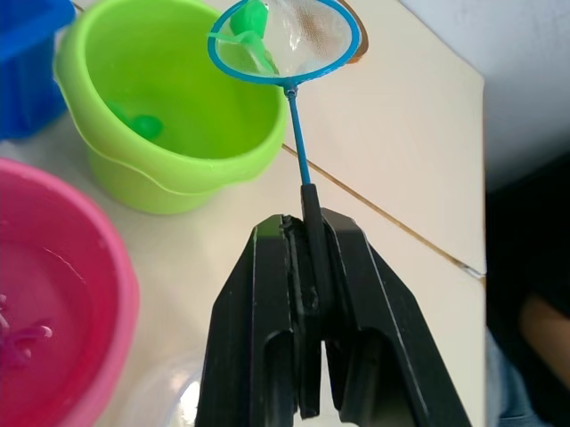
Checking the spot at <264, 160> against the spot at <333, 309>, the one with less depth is the spot at <333, 309>.
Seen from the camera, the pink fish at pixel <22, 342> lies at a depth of 6.5in.
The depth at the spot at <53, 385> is 6.4in.
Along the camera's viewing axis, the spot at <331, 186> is 11.8in out.
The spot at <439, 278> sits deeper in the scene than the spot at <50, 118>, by 3.9in.
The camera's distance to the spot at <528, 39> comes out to 20.1in.
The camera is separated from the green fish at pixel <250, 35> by 6.5in.
